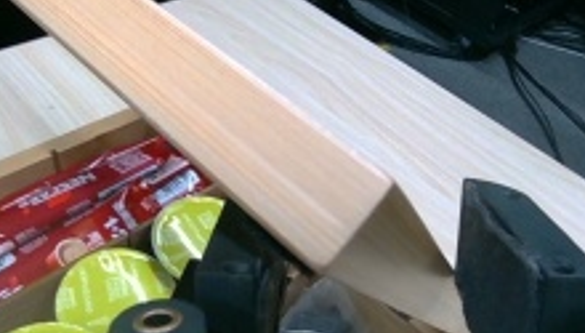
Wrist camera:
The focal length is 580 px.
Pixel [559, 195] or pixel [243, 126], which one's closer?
Pixel [243, 126] is the nearer one.
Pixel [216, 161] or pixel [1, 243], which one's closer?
Pixel [216, 161] is the nearer one.
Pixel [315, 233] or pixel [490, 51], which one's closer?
Pixel [315, 233] is the nearer one.
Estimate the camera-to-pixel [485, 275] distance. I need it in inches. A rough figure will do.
It's 3 inches away.
